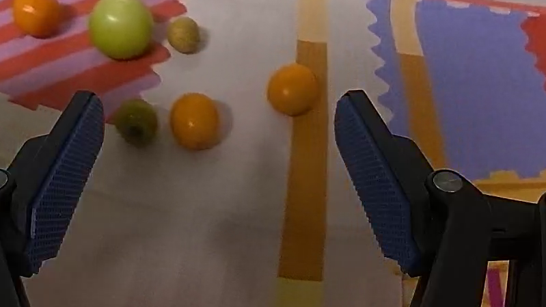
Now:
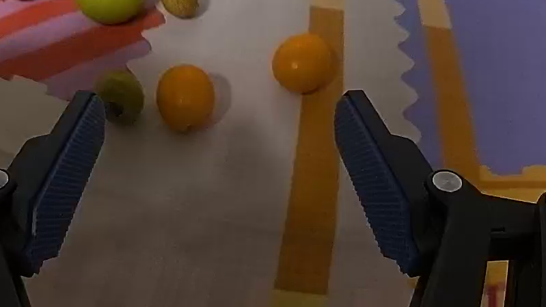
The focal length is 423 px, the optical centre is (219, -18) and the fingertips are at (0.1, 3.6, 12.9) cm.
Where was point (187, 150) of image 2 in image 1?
[197, 166]
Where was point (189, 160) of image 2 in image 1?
[199, 174]
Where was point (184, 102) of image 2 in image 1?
[193, 125]
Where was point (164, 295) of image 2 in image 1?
[184, 287]
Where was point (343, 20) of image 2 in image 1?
[326, 51]
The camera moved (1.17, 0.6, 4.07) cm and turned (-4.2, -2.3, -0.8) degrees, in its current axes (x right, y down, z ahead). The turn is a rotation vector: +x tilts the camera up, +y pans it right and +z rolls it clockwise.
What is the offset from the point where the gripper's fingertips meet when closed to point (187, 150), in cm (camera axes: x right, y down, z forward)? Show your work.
Same point in image 1: (197, 166)
Lens distortion: significant, but it mostly cancels in the depth
Without the rotation = (197, 166) rotated by (4.2, 2.3, 0.8) degrees = (212, 130)
Parallax in x = 212 - 187 = 25 px
Pixels from centre = 212 - 219 = -7 px
Depth = (focal length × move right - pixels from centre × move ahead) / parallax = (423 × 1.17 - (-7) × 4.07) / 25 = (494.91 - (-28.49)) / 25 = 523.4 / 25 = 20.9 cm
Right of the camera ≈ -1.7 cm
Down from the camera ≈ 8.8 cm
From the fingertips = (right, down, depth) - fingertips = (-1.7, 8.8, 20.9) - (0.1, 3.6, 12.9) = (-1.8, 5.2, 8.0) cm
If I closed now, would that point be between the fingertips? no
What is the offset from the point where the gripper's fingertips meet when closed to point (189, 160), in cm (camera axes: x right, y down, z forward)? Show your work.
Same point in image 1: (199, 174)
Lens distortion: significant, but it mostly cancels in the depth
Without the rotation = (199, 174) rotated by (4.2, 2.3, 0.8) degrees = (214, 137)
Parallax in x = 214 - 189 = 25 px
Pixels from centre = 214 - 219 = -5 px
Depth = (focal length × move right - pixels from centre × move ahead) / parallax = (423 × 1.17 - (-5) × 4.07) / 25 = (494.91 - (-20.35)) / 25 = 515.26 / 25 = 20.6 cm
Right of the camera ≈ -1.5 cm
Down from the camera ≈ 9.2 cm
From the fingertips = (right, down, depth) - fingertips = (-1.5, 9.2, 20.6) - (0.1, 3.6, 12.9) = (-1.6, 5.6, 7.7) cm
If I closed now, would that point be between the fingertips? no
